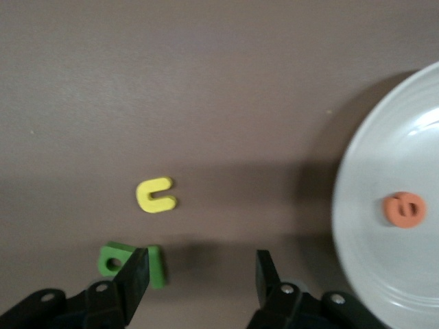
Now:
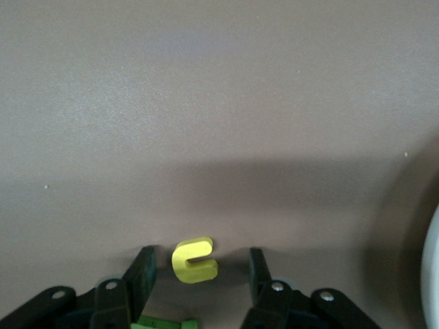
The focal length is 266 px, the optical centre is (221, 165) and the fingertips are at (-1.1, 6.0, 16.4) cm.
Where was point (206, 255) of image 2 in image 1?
[164, 190]
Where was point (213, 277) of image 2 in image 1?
[171, 208]
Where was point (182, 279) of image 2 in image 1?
[145, 209]
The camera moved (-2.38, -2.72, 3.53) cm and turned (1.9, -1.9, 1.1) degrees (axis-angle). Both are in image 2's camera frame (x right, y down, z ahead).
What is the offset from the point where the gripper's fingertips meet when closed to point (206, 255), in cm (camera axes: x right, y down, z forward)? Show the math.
Match in image 1: (164, 190)
Lens distortion: small
With the camera's turn undone = (164, 190) rotated by (-1.9, 1.9, -1.1) degrees = (174, 200)
Disparity in y = 200 - 255 = -55 px
Pixels from centre = 200 - 165 = 35 px
Depth = (focal length * move down - pixels from centre * move ahead) / disparity = (266 * (-2.72) - 35 * 3.53) / (-55) = (-723.52 - 123.55) / (-55) = -847.07 / (-55) = 15.4 cm
Right of the camera = (x - centre x) * depth / focal length = (206 - 221) * 15.4 / 266 = -0.9 cm
Down from the camera = (y - centre y) * depth / focal length = (255 - 165) * 15.4 / 266 = 5.2 cm
Offset = (right, down, depth) - fingertips = (-0.9, 5.2, 15.4) - (-1.1, 6.0, 16.4) = (0.2, -0.8, -1.0) cm
Would closing now pinch that exact spot? yes
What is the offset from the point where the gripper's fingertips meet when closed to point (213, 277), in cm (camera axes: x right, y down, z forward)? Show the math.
Match in image 1: (171, 208)
Lens distortion: small
With the camera's turn undone = (171, 208) rotated by (-1.9, 1.9, -1.1) degrees = (181, 218)
Disparity in y = 218 - 277 = -59 px
Pixels from centre = 218 - 165 = 53 px
Depth = (focal length * move down - pixels from centre * move ahead) / disparity = (266 * (-2.72) - 53 * 3.53) / (-59) = (-723.52 - 187.09) / (-59) = -910.61 / (-59) = 15.4 cm
Right of the camera = (x - centre x) * depth / focal length = (213 - 221) * 15.4 / 266 = -0.5 cm
Down from the camera = (y - centre y) * depth / focal length = (277 - 165) * 15.4 / 266 = 6.5 cm
Offset = (right, down, depth) - fingertips = (-0.5, 6.5, 15.4) - (-1.1, 6.0, 16.4) = (0.6, 0.5, -1.0) cm
Would closing now pinch that exact spot? yes
